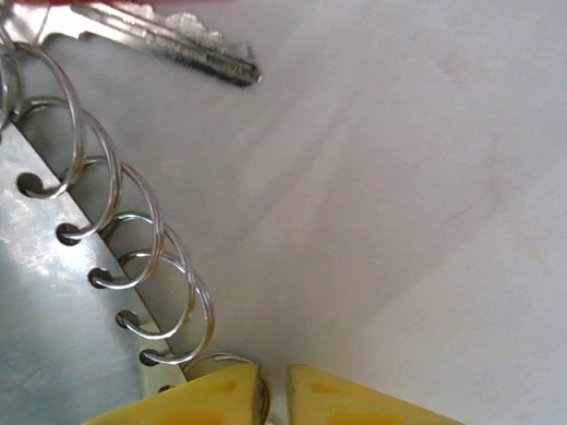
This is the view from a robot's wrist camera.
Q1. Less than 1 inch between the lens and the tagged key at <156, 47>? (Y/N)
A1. N

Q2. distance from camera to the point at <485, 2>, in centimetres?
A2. Roughly 7.5 centimetres from the viewpoint.

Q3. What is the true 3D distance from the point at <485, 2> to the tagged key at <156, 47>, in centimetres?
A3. Around 5.6 centimetres, point to point.

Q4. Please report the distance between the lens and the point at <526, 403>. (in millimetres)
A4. 105 millimetres.

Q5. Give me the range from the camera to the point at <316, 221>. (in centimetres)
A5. Maybe 8.3 centimetres.

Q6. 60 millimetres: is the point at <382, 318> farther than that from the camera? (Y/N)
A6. Y

